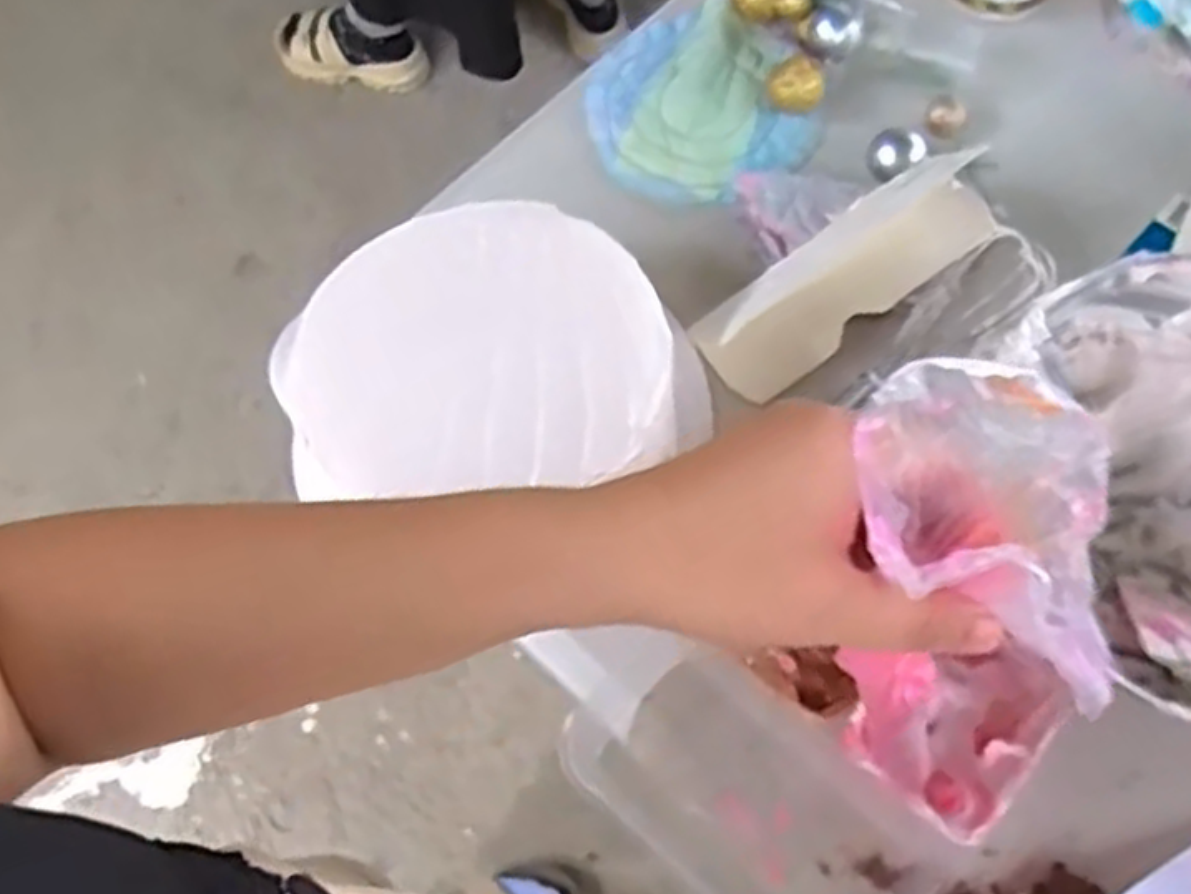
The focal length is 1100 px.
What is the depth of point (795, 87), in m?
0.707
